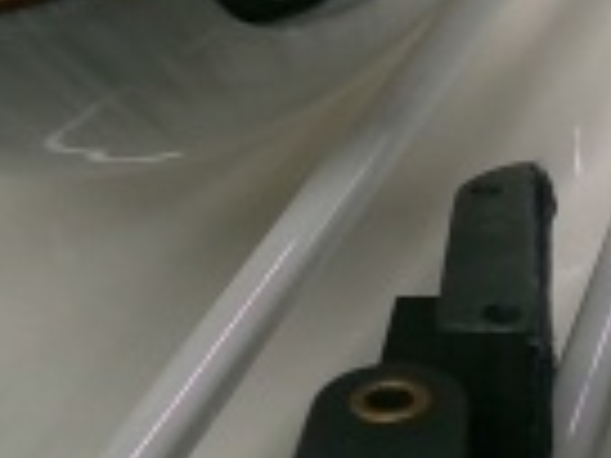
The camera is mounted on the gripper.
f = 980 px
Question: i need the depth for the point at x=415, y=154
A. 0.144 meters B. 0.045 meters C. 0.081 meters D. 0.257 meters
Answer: A

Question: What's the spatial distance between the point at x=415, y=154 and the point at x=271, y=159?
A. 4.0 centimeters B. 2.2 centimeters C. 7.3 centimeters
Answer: B

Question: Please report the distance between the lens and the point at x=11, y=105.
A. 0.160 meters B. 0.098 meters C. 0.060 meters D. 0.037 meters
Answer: B

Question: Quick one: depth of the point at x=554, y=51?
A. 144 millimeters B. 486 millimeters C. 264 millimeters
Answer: A

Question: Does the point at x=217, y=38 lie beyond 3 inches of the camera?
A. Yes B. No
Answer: A

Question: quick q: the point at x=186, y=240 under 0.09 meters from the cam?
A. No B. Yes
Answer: A

